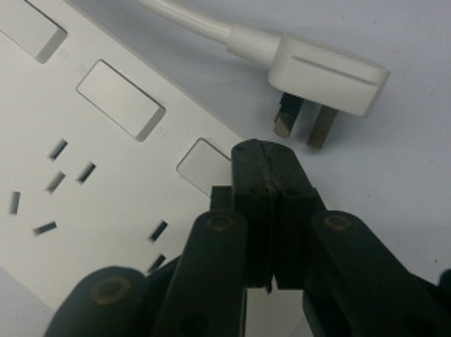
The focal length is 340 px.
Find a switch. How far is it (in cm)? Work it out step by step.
Pixel: (25, 25)
Edge pixels: (11, 40), (37, 8)
Size in the image = √((37 − 11)² + (40 − 8)²) = 41 px
Physical size ≈ 1.4 cm
Distance from the camera = focal length × physical size / size in the image = 340 × 1.4 / 41 = 11.6 cm
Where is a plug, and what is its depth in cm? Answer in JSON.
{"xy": [320, 75], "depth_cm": 10.3}
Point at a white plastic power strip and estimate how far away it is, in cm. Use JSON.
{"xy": [63, 153], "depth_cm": 11.4}
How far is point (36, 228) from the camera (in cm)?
11.3
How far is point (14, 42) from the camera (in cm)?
11.6
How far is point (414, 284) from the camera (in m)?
0.053
